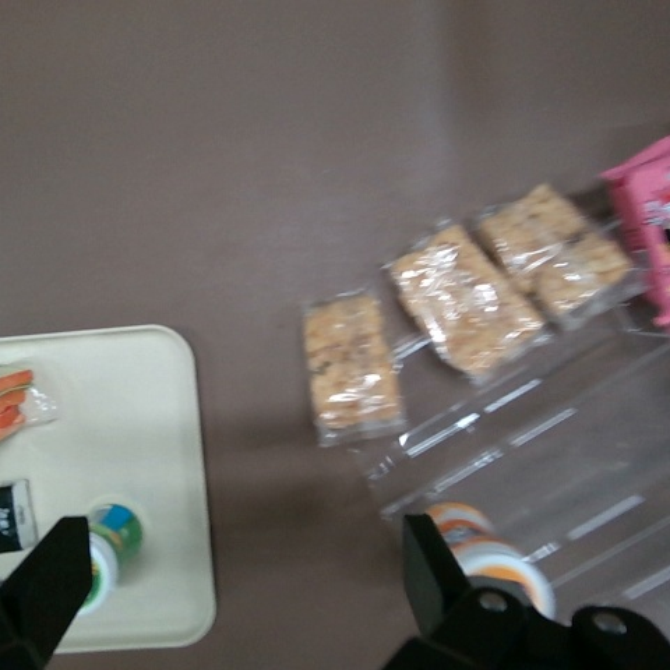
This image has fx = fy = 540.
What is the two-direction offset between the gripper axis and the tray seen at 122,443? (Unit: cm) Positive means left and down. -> [+12.8, +7.4]
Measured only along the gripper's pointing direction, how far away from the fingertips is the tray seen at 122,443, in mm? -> 286
